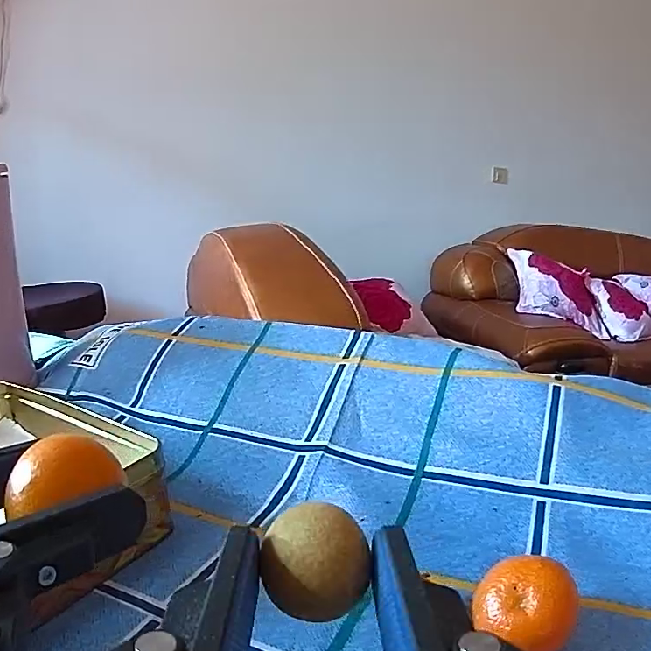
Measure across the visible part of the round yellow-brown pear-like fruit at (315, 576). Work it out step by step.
Real span ≈ 2.8 cm
Edge pixels: (315, 500), (315, 622)
Apparent span = 622 − 500 = 122 px
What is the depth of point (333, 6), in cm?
209.2
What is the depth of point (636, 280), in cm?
244.9
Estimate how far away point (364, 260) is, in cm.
262.2
